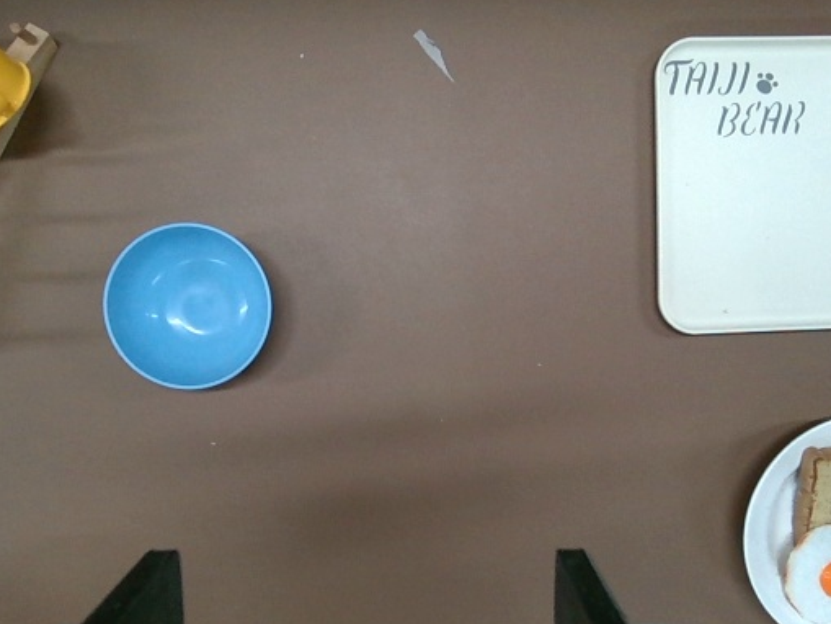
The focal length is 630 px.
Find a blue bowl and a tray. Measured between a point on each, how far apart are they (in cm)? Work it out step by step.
Blue bowl: pixel (185, 291), depth ≈ 54.4 cm
Tray: pixel (791, 138), depth ≈ 56.9 cm
Gap in the image plane ≈ 55.7 cm
Depth gap = 56.9 − 54.4 = 2.5 cm
Distance = √(gap in the image plane² + depth gap²) = √(55.7² + 2.5²) = 55.8 cm
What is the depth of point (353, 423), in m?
0.57
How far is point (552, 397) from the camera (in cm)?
57.4
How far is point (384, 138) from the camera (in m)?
0.56
